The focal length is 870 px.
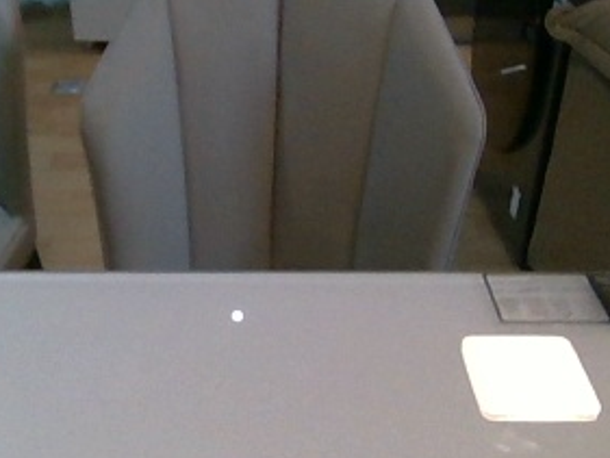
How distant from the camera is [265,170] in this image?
3.471ft

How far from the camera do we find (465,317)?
74.6cm

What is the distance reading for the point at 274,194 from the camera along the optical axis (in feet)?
3.51

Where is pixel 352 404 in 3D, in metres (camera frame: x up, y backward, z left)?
(-0.130, -0.640, -0.034)

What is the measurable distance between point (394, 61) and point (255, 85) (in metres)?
0.16

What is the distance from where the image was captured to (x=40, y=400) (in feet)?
2.05

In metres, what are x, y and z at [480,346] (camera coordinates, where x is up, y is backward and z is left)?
(-0.095, -0.710, -0.140)

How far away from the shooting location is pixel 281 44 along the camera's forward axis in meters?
1.03

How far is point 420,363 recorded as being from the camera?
689 mm

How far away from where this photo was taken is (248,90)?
3.370 feet

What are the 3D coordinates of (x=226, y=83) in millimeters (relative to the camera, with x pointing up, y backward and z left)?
(169, -1019, 93)

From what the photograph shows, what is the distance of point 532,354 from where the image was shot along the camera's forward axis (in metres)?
0.70

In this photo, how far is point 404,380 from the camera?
2.194 ft
